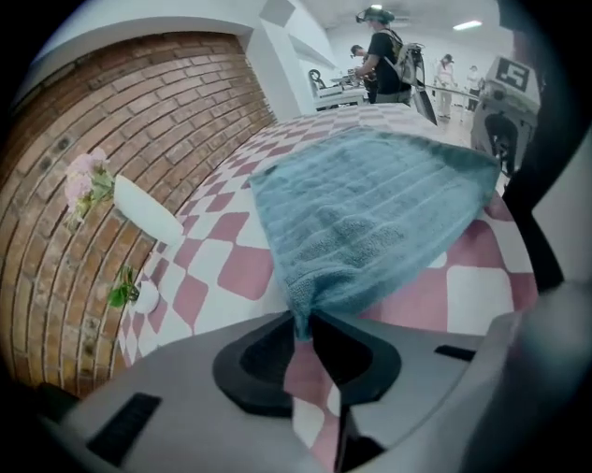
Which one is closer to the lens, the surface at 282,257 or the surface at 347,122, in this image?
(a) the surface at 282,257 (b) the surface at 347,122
a
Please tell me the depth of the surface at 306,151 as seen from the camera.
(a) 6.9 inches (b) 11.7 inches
b
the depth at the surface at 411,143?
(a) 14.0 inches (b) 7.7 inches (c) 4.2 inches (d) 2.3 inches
b
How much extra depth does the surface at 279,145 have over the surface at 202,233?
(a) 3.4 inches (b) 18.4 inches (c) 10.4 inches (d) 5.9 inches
d
